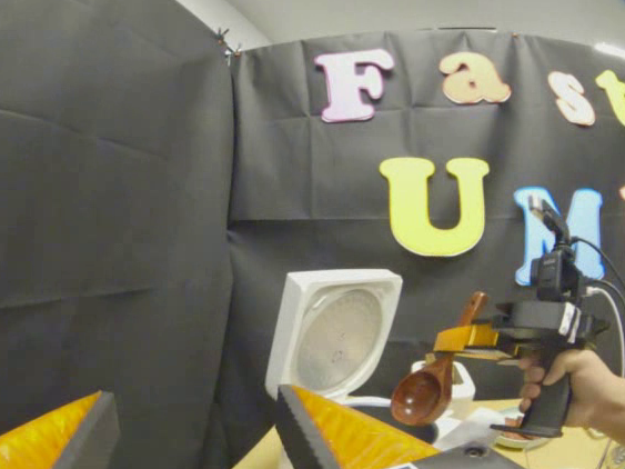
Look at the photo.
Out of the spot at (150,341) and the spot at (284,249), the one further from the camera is the spot at (284,249).
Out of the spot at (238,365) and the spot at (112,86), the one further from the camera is the spot at (238,365).
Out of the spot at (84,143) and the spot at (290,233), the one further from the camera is the spot at (290,233).
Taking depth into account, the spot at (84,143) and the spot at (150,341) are 648 mm apart.
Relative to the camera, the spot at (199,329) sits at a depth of 1103 mm.
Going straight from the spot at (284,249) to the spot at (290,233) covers 65 mm.
